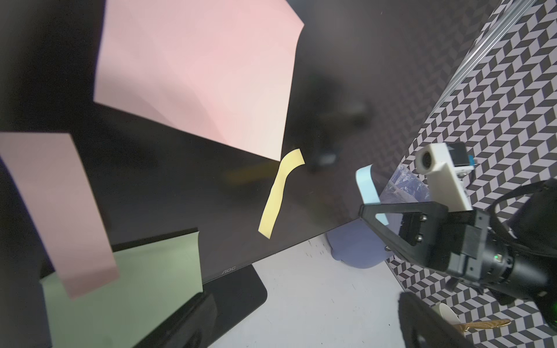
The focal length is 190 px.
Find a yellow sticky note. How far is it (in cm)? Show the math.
Pixel: (292, 160)
Opposite edges: (260, 232), (299, 148)
Span in pixels = sqrt((299 - 260)**2 + (232 - 148)**2) = 93 px
True span ~ 9.5 cm
Depth = focal length * true span / span in pixels = 190 * 9.5 / 93 = 19.4 cm
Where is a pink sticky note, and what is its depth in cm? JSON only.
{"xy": [196, 62], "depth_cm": 9.0}
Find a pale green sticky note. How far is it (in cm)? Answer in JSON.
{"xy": [107, 319], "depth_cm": 12.8}
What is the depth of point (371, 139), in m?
0.239
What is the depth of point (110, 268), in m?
0.115
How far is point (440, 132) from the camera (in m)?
0.652
